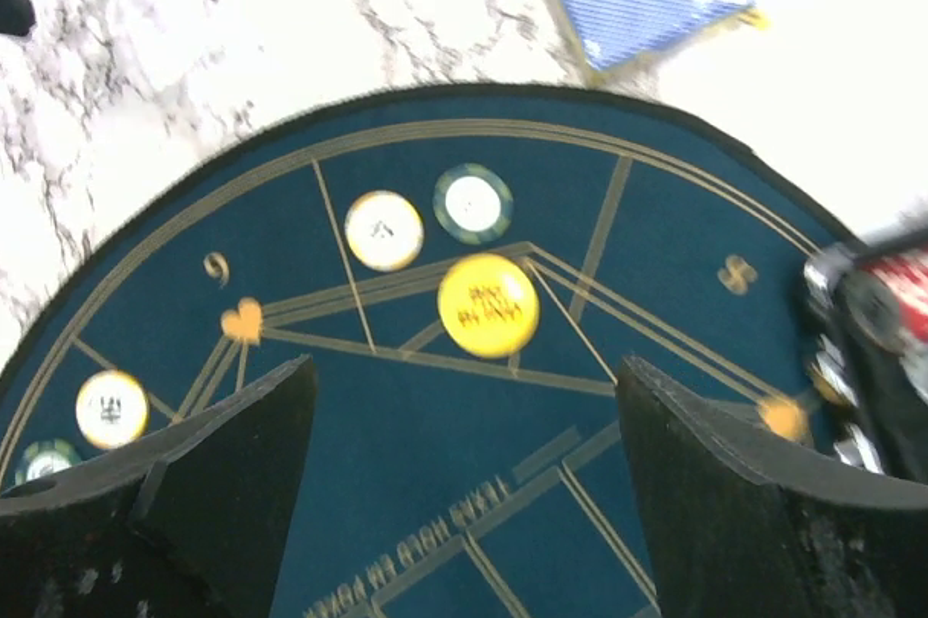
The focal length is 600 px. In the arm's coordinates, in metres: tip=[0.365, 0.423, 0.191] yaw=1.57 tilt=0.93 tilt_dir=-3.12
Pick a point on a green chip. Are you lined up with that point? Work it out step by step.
Green chip: pixel (45, 458)
Where the gripper would land if it went straight down: (489, 352)
Gap right in the image: about -0.248 m
Gap up in the image: about -0.056 m
Image right, in the arm's axes = (cos(yaw), sin(yaw)) = (cos(1.57), sin(1.57)) = (0.001, 1.000)
Image up, in the arm's axes = (-sin(yaw), cos(yaw)) = (-1.000, 0.001)
Move = gap right * image right + gap up * image up = -0.248 * (0.001, 1.000) + (-0.056) * (-1.000, 0.001) = (0.056, -0.248) m
Target = tip + move = (0.365, 0.423) + (0.056, -0.248) = (0.421, 0.175) m
Length of the move = sqrt(0.056^2 + (-0.248)^2) = 0.254 m
Lined up (within 0.02 m)? 0.254 >= 0.02, so no
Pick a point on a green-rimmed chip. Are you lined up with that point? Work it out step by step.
Green-rimmed chip: pixel (472, 199)
Where the gripper would land if it went straight down: (489, 352)
Gap right in the image: about -0.008 m
Gap up in the image: about 0.082 m
Image right, in the arm's axes = (cos(yaw), sin(yaw)) = (cos(1.57), sin(1.57)) = (0.001, 1.000)
Image up, in the arm's axes = (-sin(yaw), cos(yaw)) = (-1.000, 0.001)
Move = gap right * image right + gap up * image up = -0.008 * (0.001, 1.000) + 0.082 * (-1.000, 0.001) = (-0.082, -0.008) m
Target = tip + move = (0.365, 0.423) + (-0.082, -0.008) = (0.283, 0.415) m
Length of the move = sqrt((-0.082)^2 + (-0.008)^2) = 0.082 m
Lined up (within 0.02 m)? 0.082 >= 0.02, so no
